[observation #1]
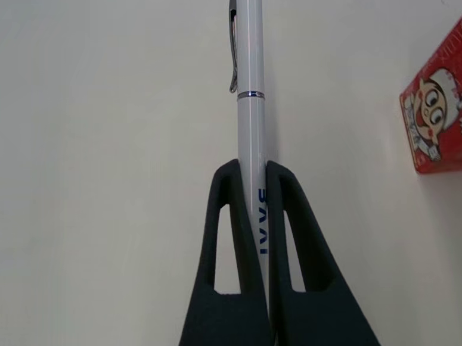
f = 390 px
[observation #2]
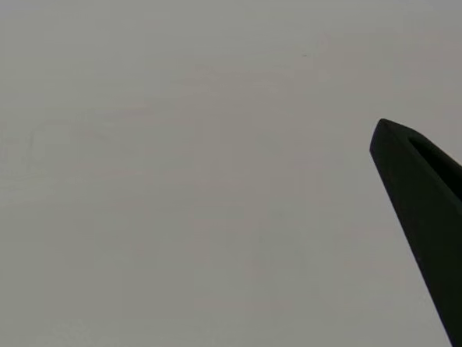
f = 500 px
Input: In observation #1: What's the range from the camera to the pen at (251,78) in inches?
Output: 4.7 in.
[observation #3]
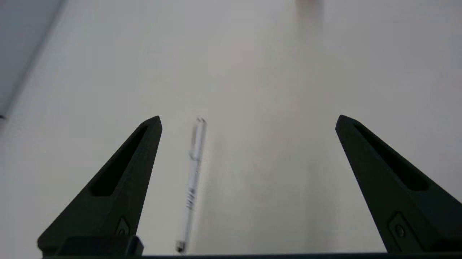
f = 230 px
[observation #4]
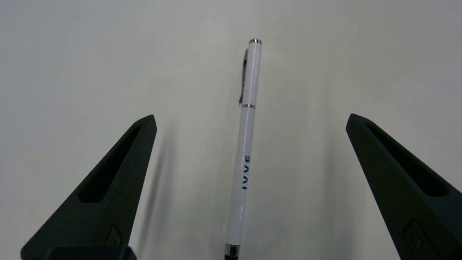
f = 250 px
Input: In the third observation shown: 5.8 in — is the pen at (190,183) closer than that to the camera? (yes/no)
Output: No.
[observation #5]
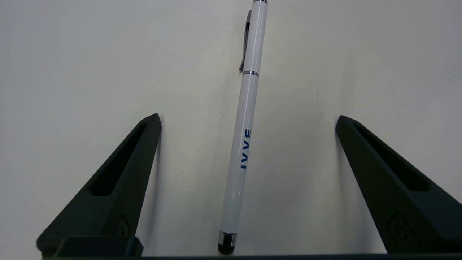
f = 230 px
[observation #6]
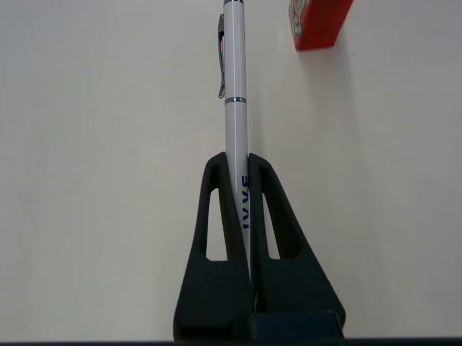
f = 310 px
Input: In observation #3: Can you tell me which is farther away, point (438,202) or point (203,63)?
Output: Point (203,63).
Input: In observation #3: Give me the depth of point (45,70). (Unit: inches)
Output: 12.3 in.
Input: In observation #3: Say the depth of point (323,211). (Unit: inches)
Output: 9.6 in.
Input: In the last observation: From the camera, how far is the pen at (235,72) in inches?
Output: 4.7 in.
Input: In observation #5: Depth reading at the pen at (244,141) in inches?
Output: 5.0 in.
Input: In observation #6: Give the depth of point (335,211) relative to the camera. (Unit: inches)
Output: 9.7 in.
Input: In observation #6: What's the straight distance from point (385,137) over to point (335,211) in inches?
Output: 3.0 in.
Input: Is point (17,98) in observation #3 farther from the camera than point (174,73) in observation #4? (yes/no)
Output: Yes.
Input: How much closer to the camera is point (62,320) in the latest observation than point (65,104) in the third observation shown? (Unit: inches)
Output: 2.3 in.
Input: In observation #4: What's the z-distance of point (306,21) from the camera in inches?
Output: 7.4 in.
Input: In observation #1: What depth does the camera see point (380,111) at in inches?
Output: 8.9 in.
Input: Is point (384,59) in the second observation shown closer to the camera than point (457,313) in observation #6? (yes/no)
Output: No.
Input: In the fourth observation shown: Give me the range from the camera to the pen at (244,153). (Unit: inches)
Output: 6.5 in.
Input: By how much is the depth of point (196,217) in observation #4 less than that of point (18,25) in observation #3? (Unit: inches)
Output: 5.2 in.
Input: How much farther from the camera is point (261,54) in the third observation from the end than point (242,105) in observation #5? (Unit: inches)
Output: 2.0 in.
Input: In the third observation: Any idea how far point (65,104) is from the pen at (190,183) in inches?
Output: 7.7 in.
